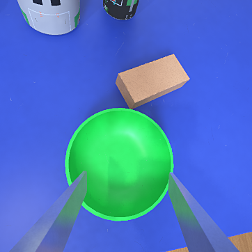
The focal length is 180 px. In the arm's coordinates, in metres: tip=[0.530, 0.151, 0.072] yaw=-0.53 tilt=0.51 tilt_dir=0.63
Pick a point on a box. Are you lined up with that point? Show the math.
Box: at (151, 80)
Spot straight below the gripper: (114, 180)
Error right in the picture: about 0.039 m
Error up in the picture: about 0.121 m
Picture right, in the arm's axes = (cos(yaw), sin(yaw)) = (cos(-0.53), sin(-0.53)) = (0.863, -0.506)
Picture up, in the arm's axes = (-sin(yaw), cos(yaw)) = (0.506, 0.863)
Move = error right * picture right + error up * picture up = 0.039 * (0.863, -0.506) + 0.121 * (0.506, 0.863) = (0.095, 0.085) m
Target = tip + move = (0.530, 0.151) + (0.095, 0.085) = (0.625, 0.236) m
Distance to move = sqrt(0.095^2 + 0.085^2) = 0.127 m
Lined up (within 0.02 m)? 0.127 >= 0.02, so no
